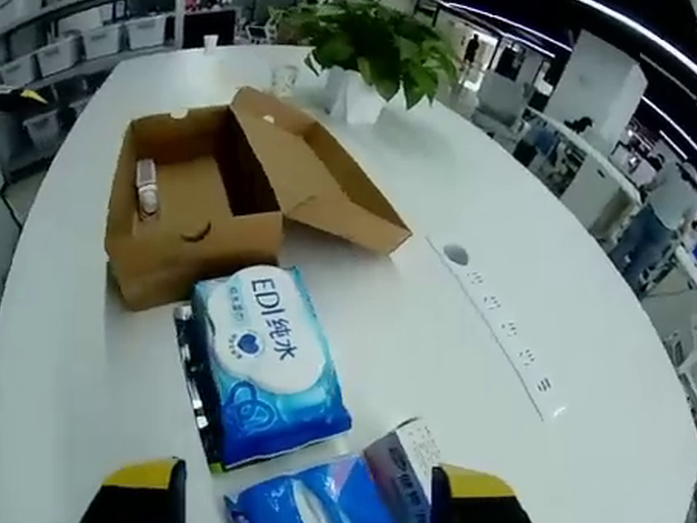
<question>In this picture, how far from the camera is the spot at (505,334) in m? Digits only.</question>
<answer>0.367</answer>
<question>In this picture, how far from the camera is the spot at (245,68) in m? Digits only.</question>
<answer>0.964</answer>
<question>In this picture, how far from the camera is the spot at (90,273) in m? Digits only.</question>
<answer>0.278</answer>
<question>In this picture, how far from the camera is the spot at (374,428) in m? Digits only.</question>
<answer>0.250</answer>
